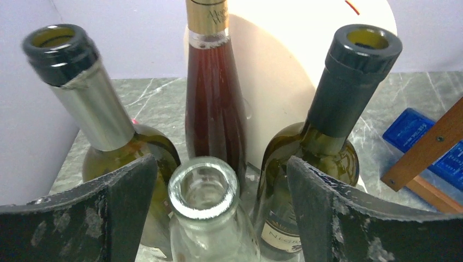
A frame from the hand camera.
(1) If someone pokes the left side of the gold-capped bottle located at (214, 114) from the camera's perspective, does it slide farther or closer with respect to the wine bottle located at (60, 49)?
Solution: farther
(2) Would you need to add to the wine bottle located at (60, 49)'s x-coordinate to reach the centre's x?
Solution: yes
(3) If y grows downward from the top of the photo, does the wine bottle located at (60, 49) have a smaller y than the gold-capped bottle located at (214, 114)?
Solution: yes
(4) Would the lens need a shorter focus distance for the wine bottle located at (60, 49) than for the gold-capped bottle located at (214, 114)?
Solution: yes
